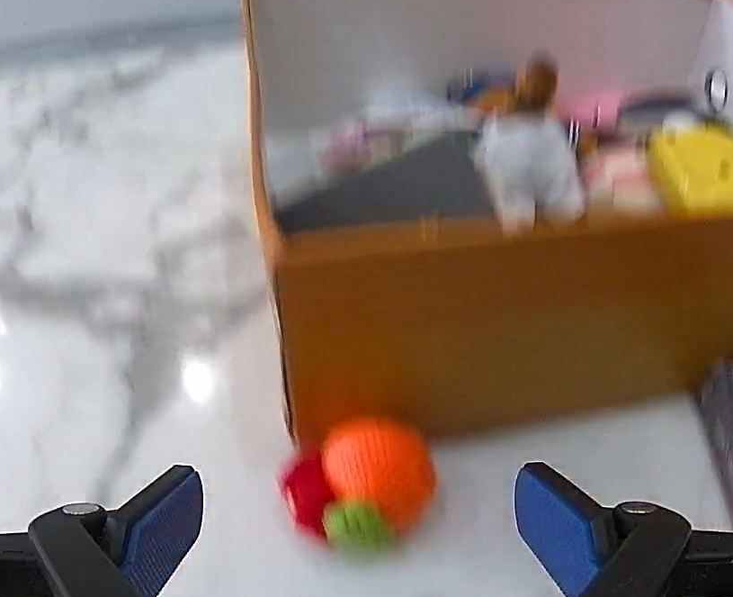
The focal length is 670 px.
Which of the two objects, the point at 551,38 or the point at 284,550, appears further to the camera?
the point at 551,38

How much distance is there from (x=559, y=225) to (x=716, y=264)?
6.8 cm

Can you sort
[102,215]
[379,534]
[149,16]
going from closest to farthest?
[379,534] < [102,215] < [149,16]

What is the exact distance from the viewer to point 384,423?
235mm

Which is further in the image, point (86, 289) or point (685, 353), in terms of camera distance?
point (86, 289)

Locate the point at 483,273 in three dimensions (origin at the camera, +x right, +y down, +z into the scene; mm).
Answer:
(33, -7, 187)

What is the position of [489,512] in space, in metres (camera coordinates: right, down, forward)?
(0.047, 0.082, 0.246)

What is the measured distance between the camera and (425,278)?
0.184 m

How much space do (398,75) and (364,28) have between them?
0.037 m

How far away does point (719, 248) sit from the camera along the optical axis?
0.649ft

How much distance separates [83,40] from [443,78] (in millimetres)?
1263

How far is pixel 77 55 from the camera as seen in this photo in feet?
4.239

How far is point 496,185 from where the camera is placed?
27.9 cm

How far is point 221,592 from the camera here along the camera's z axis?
223 millimetres

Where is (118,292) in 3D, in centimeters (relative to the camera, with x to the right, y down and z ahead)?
(-12.3, -0.4, 31.7)

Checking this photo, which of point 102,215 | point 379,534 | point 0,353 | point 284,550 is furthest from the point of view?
point 102,215

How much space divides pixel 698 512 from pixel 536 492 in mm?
165

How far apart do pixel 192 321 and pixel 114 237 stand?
7.9 centimetres

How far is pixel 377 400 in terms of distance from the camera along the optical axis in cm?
22.7

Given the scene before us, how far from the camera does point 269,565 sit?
231 millimetres

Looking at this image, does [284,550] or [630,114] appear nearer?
[284,550]

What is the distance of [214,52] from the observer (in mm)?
475

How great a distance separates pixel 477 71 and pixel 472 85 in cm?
1.0
